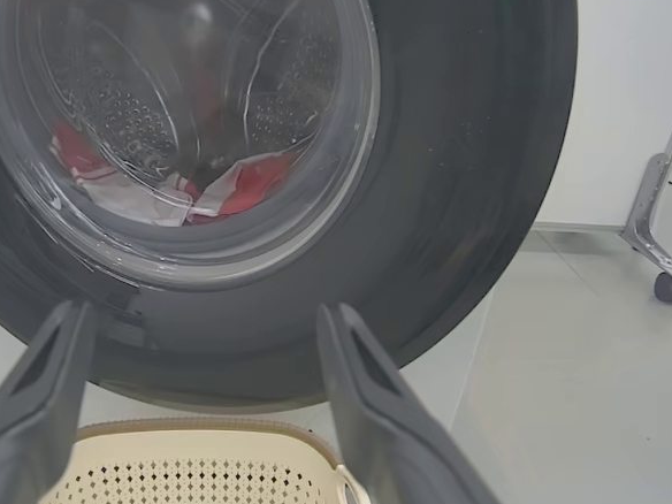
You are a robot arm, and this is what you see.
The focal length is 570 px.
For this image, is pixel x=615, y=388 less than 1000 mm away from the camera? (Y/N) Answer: Y
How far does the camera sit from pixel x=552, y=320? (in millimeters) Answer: Depth: 969 mm.
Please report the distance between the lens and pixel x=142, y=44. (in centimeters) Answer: Looks like 40.7 cm.
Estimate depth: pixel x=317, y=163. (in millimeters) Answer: It's roughly 429 mm from the lens.
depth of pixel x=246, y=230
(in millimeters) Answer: I'd estimate 440 mm.
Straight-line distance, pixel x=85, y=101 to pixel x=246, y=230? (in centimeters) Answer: The distance is about 16.5 cm.
